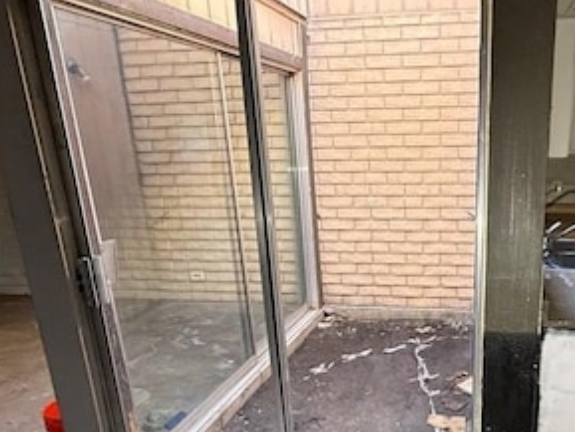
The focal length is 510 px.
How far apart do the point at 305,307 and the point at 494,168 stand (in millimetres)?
2933

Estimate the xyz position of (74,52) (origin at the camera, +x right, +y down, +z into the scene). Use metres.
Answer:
(-0.76, -0.60, 2.37)

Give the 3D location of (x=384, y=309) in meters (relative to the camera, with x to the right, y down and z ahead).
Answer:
(0.82, 0.78, 4.08)

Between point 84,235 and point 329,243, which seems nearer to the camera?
point 84,235

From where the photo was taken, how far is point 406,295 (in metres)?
3.98

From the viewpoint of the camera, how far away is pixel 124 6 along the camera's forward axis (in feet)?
7.81

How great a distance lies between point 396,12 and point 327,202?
4.74 ft

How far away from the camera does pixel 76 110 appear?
2.24 meters

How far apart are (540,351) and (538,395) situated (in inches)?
6.6

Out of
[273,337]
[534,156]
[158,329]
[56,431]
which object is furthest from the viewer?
[158,329]

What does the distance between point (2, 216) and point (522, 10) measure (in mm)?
5313

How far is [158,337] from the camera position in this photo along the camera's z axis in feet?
9.51

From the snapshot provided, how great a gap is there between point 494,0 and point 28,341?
13.7 feet

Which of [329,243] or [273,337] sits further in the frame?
[329,243]

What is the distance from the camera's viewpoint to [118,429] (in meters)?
2.15

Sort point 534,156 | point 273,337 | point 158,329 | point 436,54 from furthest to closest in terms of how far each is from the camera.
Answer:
point 436,54, point 158,329, point 273,337, point 534,156

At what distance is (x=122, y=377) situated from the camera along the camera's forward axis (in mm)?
2174

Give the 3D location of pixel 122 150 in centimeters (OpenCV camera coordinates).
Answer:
(-72, -28, 279)

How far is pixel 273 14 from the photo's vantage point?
144 inches

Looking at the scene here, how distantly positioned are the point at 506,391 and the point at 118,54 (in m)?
2.33

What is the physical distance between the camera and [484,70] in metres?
1.41

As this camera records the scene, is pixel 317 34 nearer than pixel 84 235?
No

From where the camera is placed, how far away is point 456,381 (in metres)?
2.90
